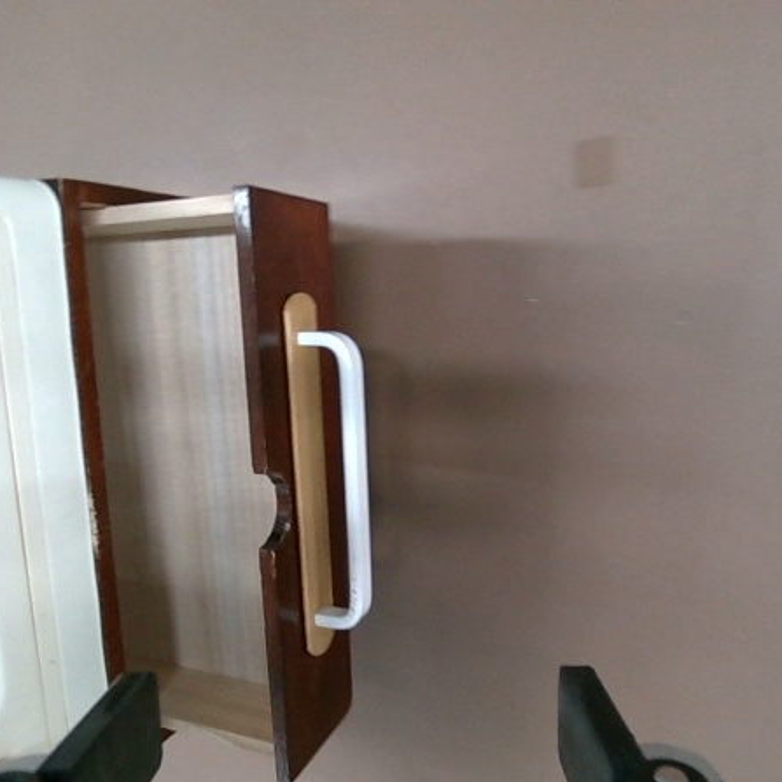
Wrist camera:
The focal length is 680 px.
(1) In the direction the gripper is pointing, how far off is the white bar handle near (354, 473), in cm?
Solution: 21.1 cm
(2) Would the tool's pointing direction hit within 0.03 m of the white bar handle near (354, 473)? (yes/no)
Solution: Yes
